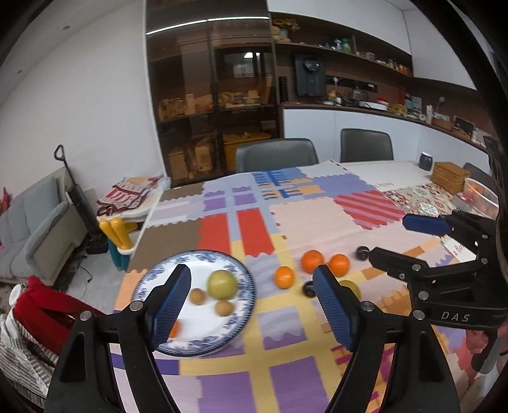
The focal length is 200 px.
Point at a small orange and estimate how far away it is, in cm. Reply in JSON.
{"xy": [284, 275], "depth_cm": 29.3}
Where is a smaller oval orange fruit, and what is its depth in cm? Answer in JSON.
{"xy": [313, 258], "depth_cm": 31.1}
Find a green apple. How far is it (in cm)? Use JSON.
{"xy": [221, 284], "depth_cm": 27.3}
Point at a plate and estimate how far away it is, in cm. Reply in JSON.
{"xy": [205, 331], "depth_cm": 23.9}
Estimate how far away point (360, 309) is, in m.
0.07
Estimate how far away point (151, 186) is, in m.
1.30
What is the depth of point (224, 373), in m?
0.19
